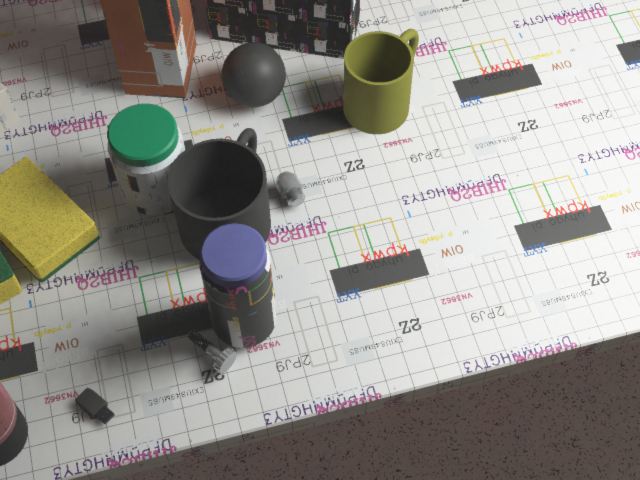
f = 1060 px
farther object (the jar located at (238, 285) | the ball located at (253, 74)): the ball
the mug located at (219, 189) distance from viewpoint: 107 centimeters
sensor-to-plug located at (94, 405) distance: 94 centimeters
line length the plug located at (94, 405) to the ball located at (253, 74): 36 centimeters
